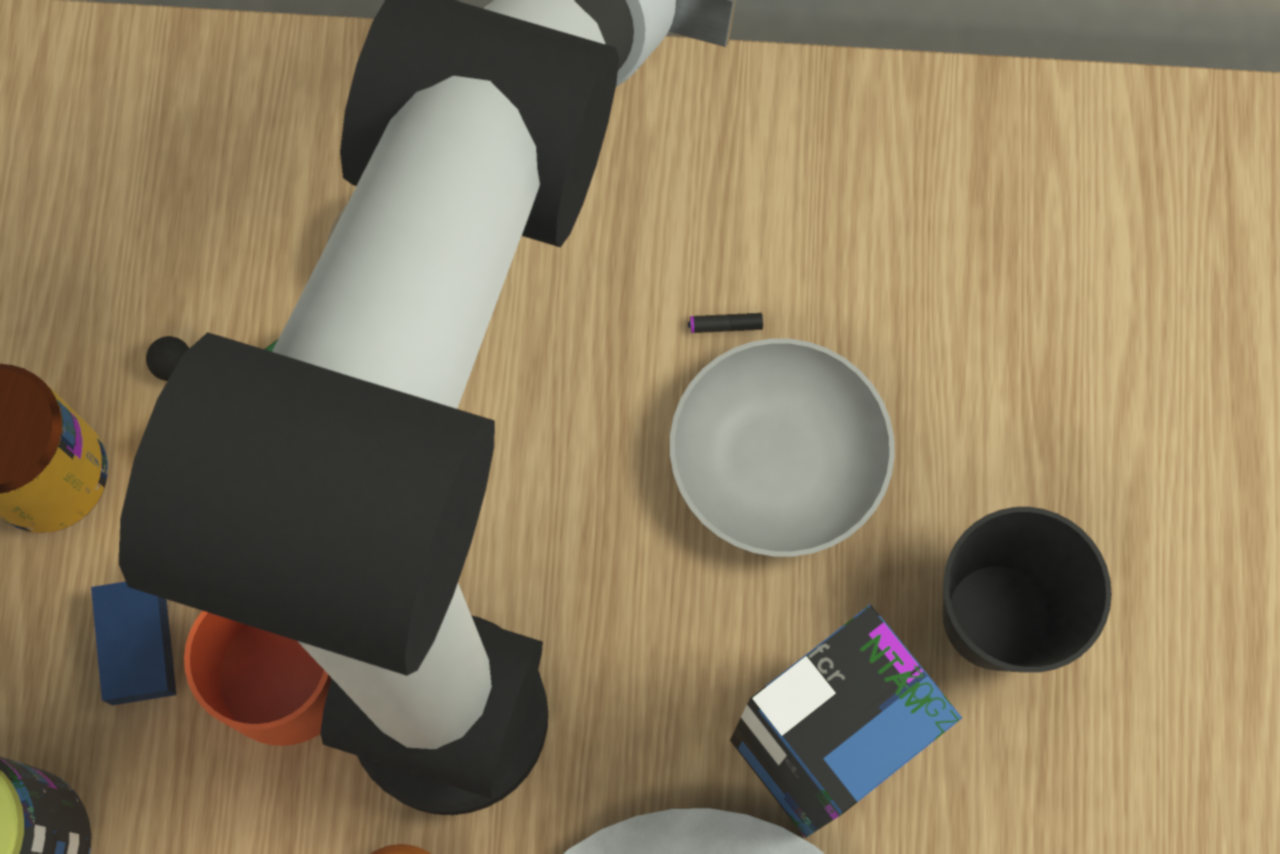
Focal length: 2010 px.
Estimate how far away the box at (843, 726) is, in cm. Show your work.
Real size ≈ 6.9 cm
Edges: (793, 664), (885, 779)
Size in the image = sqrt((885 - 793)^2 + (779 - 664)^2) = 147 px
Distance = focal length * real size / size in the image = 2010 * 6.9 / 147 = 94.3 cm
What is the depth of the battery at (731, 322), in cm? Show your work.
Real size ≈ 4.5 cm
Edges: (688, 324), (762, 321)
Size in the image = sqrt((762 - 688)^2 + (324 - 321)^2) = 74 px
Distance = focal length * real size / size in the image = 2010 * 4.5 / 74 = 122.2 cm
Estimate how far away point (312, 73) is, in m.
1.264
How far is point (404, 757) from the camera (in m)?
1.025
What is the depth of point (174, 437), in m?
0.599
